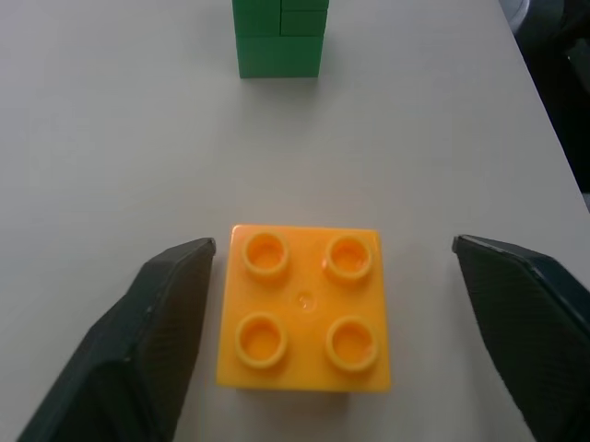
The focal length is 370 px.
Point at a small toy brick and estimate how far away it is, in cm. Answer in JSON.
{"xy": [296, 22], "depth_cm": 11.9}
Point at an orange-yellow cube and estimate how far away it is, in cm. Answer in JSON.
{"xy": [304, 326], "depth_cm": 7.5}
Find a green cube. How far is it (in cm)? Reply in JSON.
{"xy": [263, 55], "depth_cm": 13.0}
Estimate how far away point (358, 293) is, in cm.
7.9
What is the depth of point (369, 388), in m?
0.071
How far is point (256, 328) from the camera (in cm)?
7.5
